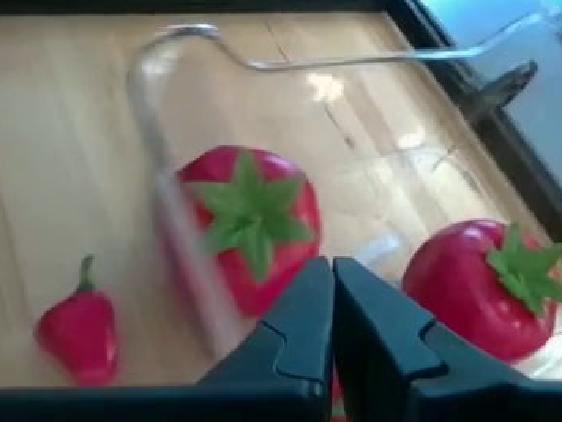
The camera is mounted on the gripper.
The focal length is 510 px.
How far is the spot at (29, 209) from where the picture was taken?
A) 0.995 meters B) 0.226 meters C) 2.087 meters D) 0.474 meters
B
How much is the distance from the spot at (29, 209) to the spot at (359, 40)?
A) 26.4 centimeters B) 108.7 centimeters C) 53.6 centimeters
A
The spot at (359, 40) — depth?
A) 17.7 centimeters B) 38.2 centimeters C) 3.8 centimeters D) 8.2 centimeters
B
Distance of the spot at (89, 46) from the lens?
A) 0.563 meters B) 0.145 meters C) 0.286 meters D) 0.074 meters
C
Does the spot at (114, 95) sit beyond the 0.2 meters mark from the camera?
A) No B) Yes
B
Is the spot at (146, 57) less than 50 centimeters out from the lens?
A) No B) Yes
B
